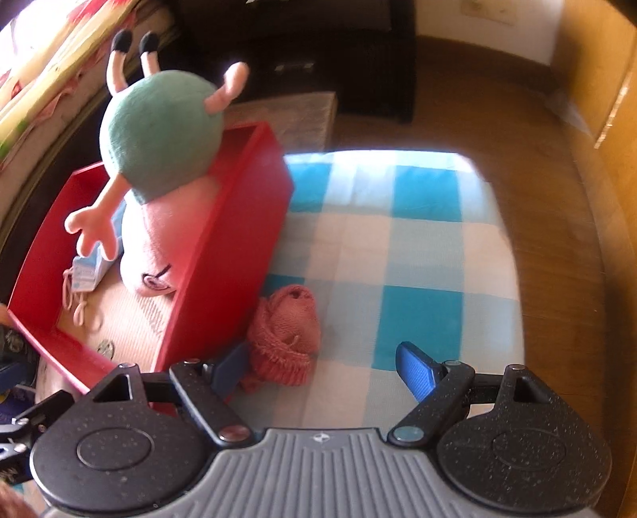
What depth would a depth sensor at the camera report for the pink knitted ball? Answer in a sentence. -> The distance between the camera and the pink knitted ball comes out to 17.4 cm.
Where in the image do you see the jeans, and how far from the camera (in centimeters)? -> The camera can't see the jeans from here.
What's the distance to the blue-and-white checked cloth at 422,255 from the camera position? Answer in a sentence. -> Looking through the camera, the blue-and-white checked cloth at 422,255 is about 20.2 cm away.
